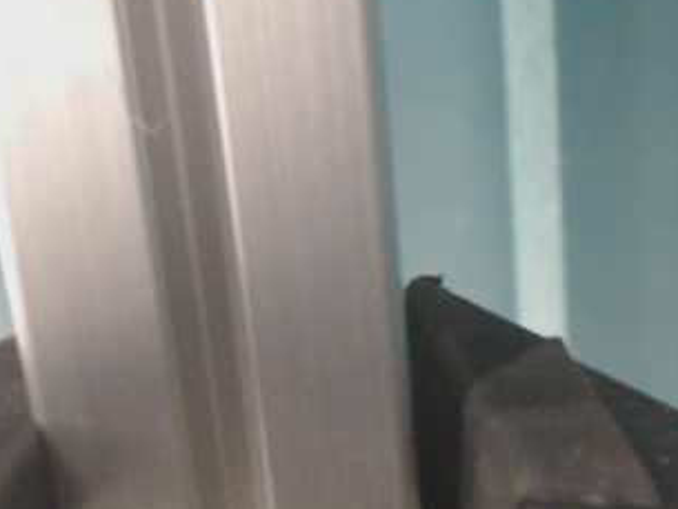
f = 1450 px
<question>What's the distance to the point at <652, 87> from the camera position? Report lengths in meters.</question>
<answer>0.365 m.</answer>
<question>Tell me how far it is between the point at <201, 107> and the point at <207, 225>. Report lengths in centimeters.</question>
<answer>About 0.9 cm, straight-line.</answer>
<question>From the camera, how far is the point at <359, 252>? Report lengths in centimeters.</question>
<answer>It's roughly 10.8 cm from the lens.</answer>
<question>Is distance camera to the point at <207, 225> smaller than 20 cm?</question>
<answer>yes</answer>
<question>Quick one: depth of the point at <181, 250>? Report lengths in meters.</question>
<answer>0.108 m.</answer>
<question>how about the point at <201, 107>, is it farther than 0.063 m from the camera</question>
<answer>yes</answer>
